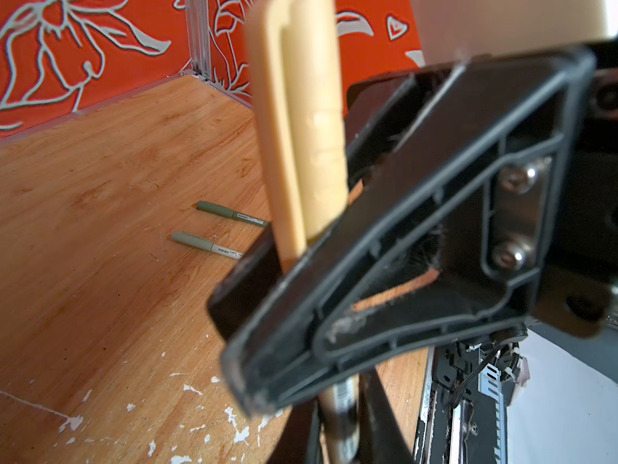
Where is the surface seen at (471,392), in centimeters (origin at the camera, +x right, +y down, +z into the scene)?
(24.3, 22.4, 37.1)

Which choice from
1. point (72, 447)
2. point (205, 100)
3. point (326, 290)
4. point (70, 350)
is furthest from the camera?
point (205, 100)

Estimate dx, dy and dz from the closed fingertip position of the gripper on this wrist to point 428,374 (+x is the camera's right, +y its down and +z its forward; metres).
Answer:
(0.170, 0.150, 0.282)

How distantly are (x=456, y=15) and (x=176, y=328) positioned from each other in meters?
0.39

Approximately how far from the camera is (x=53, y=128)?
0.48m

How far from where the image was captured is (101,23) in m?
0.49

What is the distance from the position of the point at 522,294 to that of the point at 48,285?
463 mm

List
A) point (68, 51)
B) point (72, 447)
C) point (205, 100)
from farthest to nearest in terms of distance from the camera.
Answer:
point (205, 100), point (68, 51), point (72, 447)

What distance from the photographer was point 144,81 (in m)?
0.61

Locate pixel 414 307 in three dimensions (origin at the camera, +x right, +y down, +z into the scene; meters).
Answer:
(0.027, 0.018, 0.063)

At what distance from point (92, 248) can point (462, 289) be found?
453mm

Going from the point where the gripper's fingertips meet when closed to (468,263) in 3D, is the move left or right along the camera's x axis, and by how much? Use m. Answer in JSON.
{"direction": "right", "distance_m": 0.034}

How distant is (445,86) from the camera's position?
0.185 feet

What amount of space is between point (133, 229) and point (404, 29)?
553 millimetres

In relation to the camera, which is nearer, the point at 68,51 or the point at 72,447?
the point at 72,447

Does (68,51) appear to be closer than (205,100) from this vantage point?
Yes

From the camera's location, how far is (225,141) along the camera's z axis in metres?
0.55

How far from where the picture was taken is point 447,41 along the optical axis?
7.9 cm

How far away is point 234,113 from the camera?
61.3 centimetres

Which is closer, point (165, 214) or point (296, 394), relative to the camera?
point (296, 394)

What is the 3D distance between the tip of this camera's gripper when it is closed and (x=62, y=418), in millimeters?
334

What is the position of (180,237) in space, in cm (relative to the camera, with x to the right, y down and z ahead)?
(-18.7, 0.7, 40.8)

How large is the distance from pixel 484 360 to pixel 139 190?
59.4 centimetres

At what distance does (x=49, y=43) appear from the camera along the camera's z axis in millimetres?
452

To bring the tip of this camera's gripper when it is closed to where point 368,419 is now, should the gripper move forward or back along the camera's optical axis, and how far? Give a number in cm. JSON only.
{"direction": "back", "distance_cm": 3.1}

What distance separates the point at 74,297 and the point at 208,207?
0.19 m

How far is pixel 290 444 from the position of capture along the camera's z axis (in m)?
0.06
